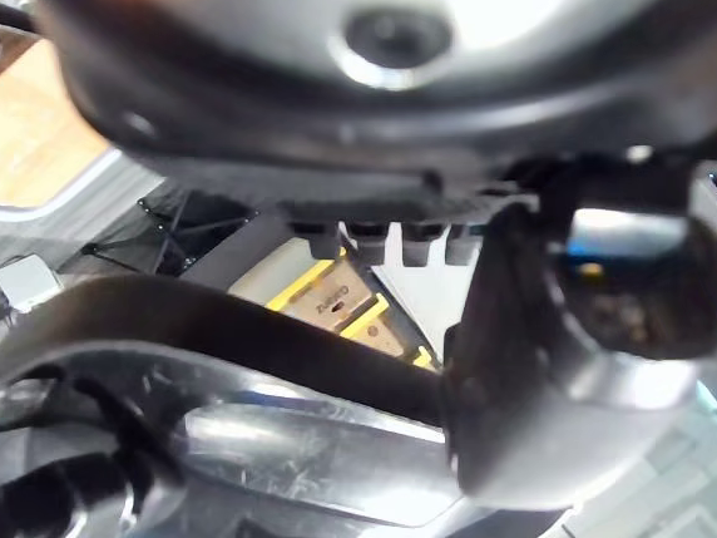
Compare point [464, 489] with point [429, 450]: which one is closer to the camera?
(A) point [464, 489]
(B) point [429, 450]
A
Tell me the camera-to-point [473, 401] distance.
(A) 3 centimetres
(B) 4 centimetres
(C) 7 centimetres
C
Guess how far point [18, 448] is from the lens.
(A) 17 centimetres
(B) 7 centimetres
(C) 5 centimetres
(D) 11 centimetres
D
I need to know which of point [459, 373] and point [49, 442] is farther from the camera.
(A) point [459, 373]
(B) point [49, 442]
B
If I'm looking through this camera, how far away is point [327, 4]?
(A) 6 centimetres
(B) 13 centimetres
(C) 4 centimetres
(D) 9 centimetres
C
